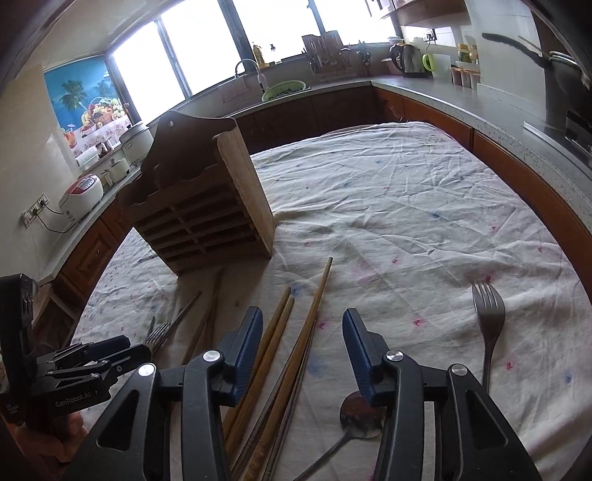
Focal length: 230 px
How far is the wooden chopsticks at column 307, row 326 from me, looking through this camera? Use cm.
The wooden chopsticks at column 307, row 326 sits about 17.7 centimetres away.

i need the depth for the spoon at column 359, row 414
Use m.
Its depth is about 0.109 metres.

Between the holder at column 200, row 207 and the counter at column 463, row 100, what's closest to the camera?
It looks like the holder is nearer.

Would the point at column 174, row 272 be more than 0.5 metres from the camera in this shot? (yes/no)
No.

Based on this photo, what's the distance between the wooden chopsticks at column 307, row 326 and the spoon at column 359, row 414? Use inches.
It's about 3.3 inches.

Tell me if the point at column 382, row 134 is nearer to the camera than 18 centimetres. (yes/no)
No.

